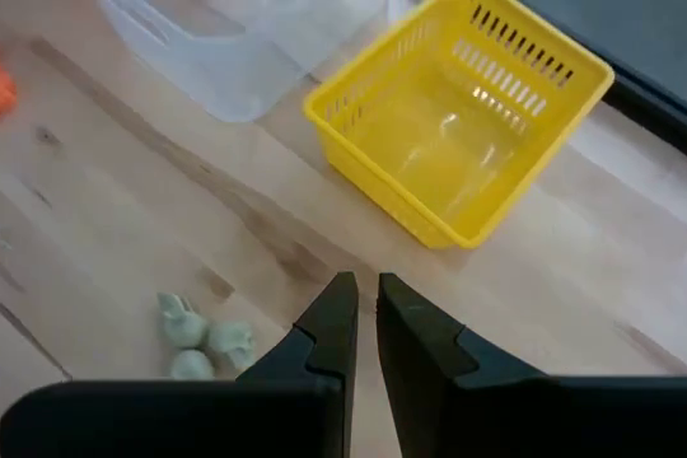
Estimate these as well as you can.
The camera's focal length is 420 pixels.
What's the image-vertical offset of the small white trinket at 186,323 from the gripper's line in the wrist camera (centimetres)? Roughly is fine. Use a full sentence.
Measured in the wrist cam image, the small white trinket at 186,323's vertical distance from the end effector's aim line is 6 centimeters down.
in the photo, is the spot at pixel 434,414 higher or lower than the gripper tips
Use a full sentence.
In the photo, the spot at pixel 434,414 appears lower than the gripper tips.
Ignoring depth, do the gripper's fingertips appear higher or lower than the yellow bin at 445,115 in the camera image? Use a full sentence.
In the camera image, the gripper's fingertips appear lower than the yellow bin at 445,115.
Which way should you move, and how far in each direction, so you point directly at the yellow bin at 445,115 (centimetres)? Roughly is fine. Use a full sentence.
Lining up the fingers on the yellow bin means moving them 6 centimeters to the right and 3 centimeters up.
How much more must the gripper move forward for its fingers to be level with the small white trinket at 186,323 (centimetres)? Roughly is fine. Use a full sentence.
Along the gripper's pointing direction, the small white trinket at 186,323 lies ahead of the fingertips by 8 centimeters.
